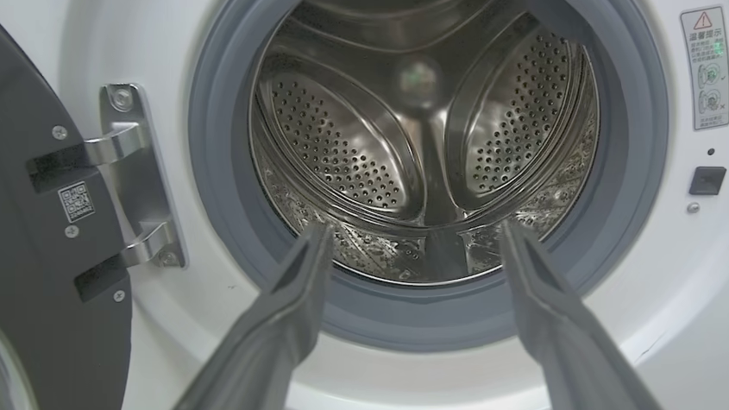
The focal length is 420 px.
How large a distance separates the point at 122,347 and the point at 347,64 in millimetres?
477

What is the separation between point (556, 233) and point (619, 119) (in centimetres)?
12.8

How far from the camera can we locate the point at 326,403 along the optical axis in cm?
41.4

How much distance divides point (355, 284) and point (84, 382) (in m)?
0.22

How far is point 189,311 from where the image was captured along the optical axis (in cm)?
39.1

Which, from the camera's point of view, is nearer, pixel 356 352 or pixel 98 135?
pixel 98 135

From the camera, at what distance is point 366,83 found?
2.172 ft

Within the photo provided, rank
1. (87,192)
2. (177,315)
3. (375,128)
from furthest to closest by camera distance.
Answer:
1. (375,128)
2. (177,315)
3. (87,192)

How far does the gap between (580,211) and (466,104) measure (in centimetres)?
34.5

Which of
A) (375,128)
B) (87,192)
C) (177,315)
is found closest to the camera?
(87,192)

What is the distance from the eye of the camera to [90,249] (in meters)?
0.29

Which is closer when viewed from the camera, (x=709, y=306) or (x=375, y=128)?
(x=709, y=306)

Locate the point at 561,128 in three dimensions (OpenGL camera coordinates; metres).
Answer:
(0.319, 0.126, -0.659)

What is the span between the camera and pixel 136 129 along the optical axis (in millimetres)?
312

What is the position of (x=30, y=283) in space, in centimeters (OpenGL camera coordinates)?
(-18.5, -4.4, -25.9)

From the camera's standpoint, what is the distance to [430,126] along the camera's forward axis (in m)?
0.68

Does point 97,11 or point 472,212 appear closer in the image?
point 97,11

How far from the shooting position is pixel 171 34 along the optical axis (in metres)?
0.29

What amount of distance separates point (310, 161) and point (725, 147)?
23.26 inches

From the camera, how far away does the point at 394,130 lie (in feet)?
2.27

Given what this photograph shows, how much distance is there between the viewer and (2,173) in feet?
0.79

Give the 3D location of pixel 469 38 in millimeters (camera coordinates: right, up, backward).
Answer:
(155, 248, -618)

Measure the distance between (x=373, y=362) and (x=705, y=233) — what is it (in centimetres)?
30.6
